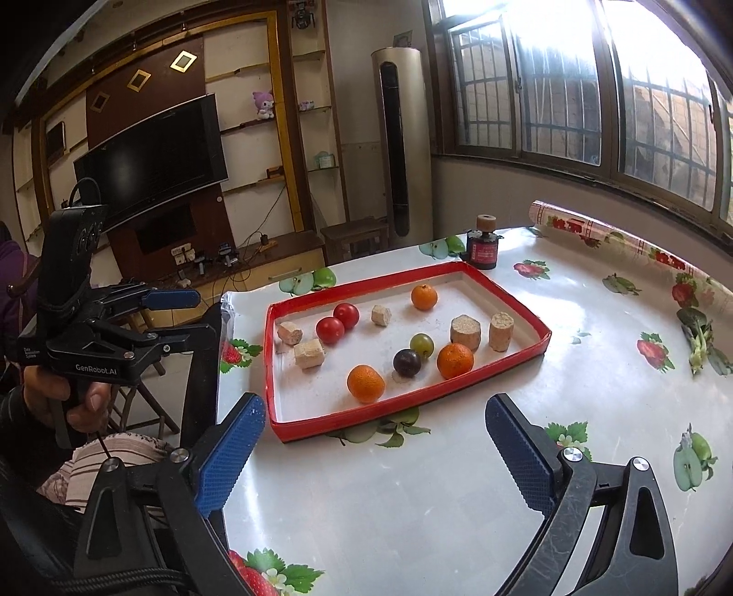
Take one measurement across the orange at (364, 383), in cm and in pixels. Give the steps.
True size ≈ 3.0 cm
Endpoints: (353, 395), (376, 372)
Size in pixels = sqrt((376 - 353)^2 + (395 - 372)^2) = 33 px
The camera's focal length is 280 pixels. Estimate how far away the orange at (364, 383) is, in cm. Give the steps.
Depth = focal length * true size / size in pixels = 280 * 3.0 / 33 = 25.5 cm
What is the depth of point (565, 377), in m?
0.25
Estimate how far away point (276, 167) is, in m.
1.80
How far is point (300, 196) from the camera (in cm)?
194.8
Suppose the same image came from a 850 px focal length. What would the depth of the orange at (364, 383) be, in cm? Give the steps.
Depth = focal length * true size / size in pixels = 850 * 3.0 / 33 = 77.3 cm
